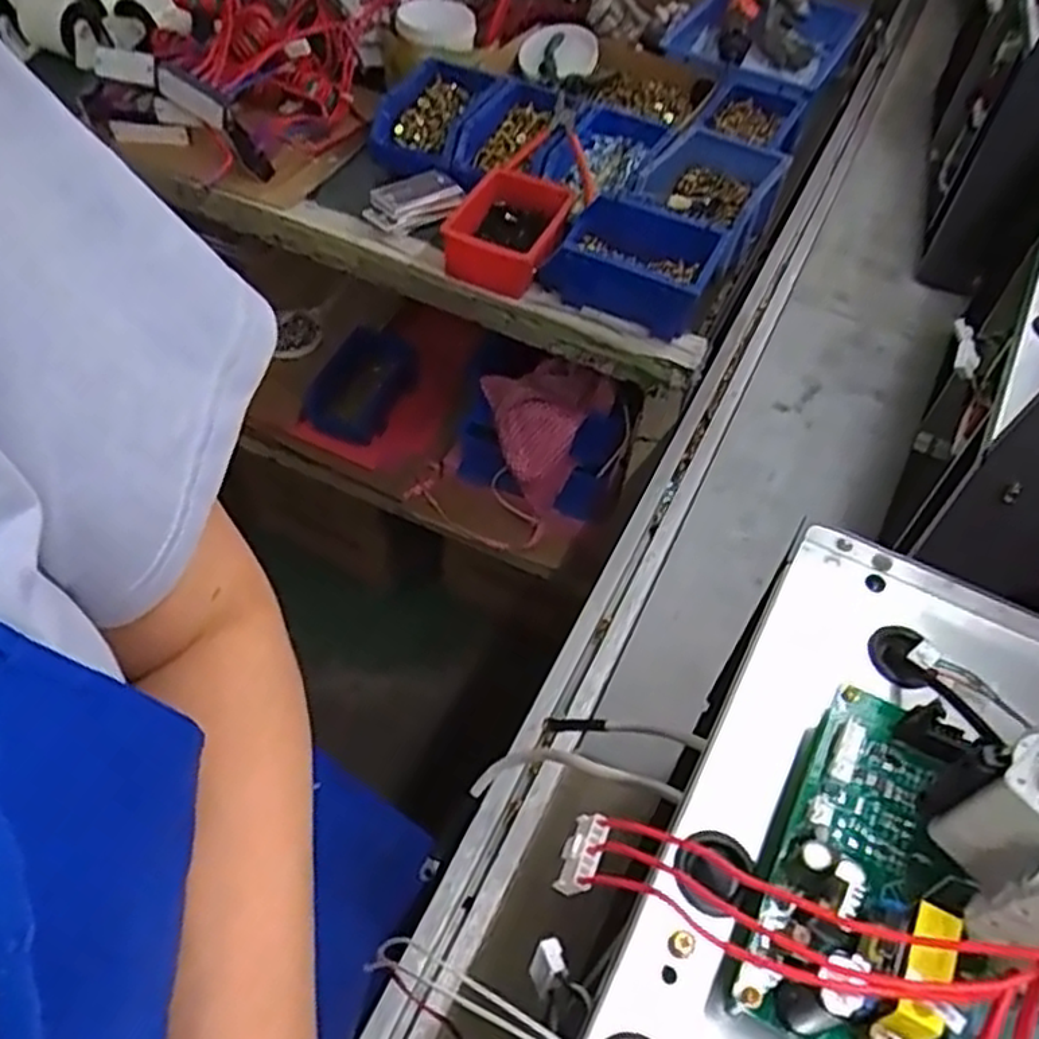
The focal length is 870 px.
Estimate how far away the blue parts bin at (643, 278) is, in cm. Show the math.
Edge pixels: (563, 238), (704, 291)
Physical size ≈ 14.9 cm
Size in pixels = √((704 − 563)² + (291 − 238)²) = 151 px
Distance from the camera = focal length × physical size / size in pixels = 870 × 14.9 / 151 = 85.8 cm
